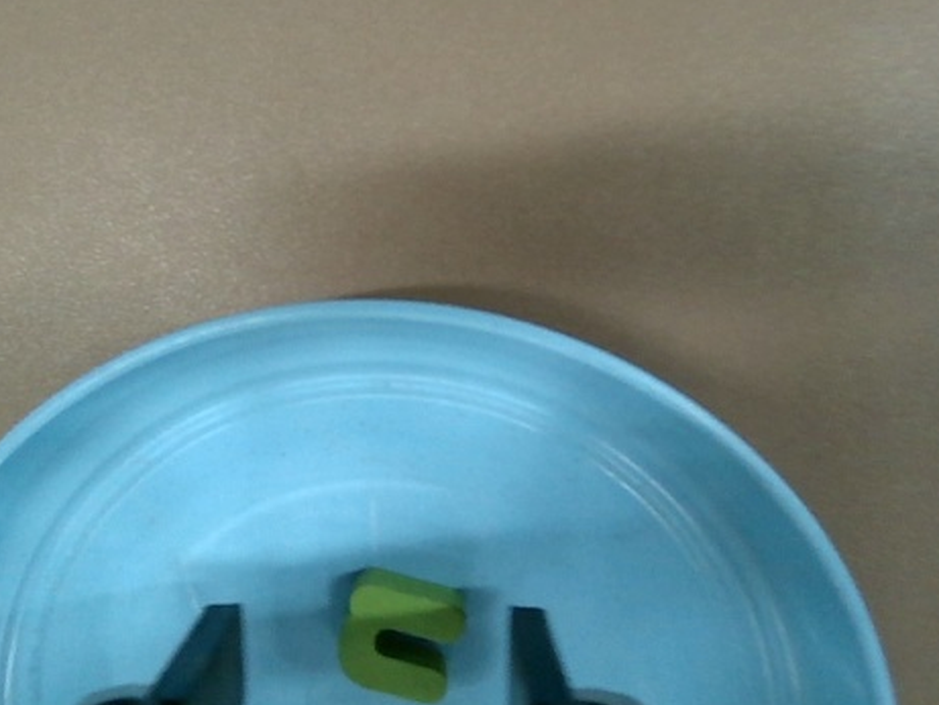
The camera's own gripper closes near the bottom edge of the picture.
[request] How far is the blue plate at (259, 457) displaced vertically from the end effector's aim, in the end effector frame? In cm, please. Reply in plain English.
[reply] Moving 4.5 centimetres up aligns it.
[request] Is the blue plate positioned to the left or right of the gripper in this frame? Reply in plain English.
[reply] That's left.
